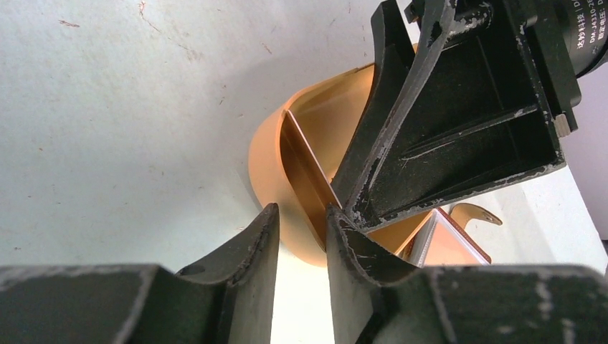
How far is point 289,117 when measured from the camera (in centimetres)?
15.0

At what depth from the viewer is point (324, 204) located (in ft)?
0.509

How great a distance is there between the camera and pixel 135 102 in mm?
151

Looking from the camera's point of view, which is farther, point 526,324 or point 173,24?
point 173,24

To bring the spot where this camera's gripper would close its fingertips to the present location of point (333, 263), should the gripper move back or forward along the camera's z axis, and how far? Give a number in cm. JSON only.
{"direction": "back", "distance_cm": 4.4}

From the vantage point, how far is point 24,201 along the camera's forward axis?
121mm

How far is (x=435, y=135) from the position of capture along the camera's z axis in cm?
12.0

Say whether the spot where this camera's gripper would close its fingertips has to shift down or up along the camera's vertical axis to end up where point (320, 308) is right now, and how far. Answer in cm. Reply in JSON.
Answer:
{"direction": "down", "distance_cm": 6.3}

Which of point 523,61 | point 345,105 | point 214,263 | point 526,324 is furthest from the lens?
point 345,105

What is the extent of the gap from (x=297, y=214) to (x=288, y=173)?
0.074 ft

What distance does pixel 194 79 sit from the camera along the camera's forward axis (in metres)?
0.171

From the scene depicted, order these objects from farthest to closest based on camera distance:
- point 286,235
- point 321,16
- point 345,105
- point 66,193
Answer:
point 321,16 → point 345,105 → point 286,235 → point 66,193

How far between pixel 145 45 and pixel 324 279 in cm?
16.6

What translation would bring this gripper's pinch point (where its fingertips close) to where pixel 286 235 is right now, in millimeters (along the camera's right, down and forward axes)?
(-9, 15, 12)

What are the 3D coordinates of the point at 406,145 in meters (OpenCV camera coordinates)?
(0.039, -0.011, 0.119)

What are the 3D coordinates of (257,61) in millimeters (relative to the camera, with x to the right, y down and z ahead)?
(-31, -72, 197)

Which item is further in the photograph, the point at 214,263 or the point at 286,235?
the point at 286,235

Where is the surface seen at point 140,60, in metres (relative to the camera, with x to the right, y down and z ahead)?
(-0.085, -0.058, 0.157)

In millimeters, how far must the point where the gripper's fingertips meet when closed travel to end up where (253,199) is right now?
38

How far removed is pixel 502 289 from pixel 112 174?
154mm

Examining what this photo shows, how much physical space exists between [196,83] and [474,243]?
25.6 cm

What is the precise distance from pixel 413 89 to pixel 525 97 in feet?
0.128

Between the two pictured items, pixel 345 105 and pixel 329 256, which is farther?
pixel 345 105

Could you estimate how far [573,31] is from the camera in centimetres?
12.5

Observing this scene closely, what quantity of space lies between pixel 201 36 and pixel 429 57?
0.430 feet

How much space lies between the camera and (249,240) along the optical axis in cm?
9.6

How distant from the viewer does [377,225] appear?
0.397ft
